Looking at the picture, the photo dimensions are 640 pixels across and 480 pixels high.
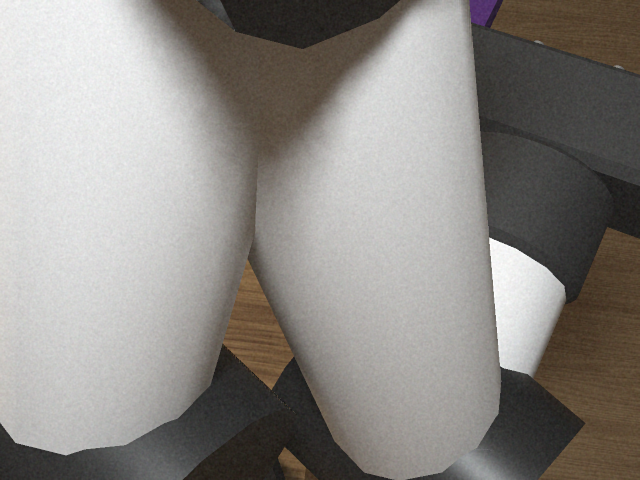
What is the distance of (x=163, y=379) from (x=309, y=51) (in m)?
0.101

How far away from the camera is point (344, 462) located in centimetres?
34.1

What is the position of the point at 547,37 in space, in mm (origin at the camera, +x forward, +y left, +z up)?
(1571, -372, 331)

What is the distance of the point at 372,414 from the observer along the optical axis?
283mm

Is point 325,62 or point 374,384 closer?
point 325,62

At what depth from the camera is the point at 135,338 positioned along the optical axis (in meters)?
0.208

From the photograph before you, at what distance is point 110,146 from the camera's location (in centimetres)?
16.4

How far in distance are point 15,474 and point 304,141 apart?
5.15 inches

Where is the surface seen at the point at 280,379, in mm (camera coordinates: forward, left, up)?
(348, 14, -51)

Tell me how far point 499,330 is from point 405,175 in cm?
17.1

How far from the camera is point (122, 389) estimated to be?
0.224 metres

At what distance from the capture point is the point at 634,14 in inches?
62.69

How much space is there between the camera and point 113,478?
0.240 meters

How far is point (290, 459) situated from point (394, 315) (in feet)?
0.852

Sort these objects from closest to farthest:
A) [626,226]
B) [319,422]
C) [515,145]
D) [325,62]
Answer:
[325,62] < [319,422] < [515,145] < [626,226]

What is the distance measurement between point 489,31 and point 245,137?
0.250 meters

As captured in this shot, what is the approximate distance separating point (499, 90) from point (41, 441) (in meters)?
0.231

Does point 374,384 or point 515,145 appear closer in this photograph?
point 374,384

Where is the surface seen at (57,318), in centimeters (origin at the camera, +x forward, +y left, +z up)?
(20.3, 5.6, -1.7)

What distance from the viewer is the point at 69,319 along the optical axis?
0.663 ft

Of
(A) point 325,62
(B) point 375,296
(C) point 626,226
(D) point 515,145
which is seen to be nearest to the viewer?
(A) point 325,62

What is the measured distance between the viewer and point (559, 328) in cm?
134.5
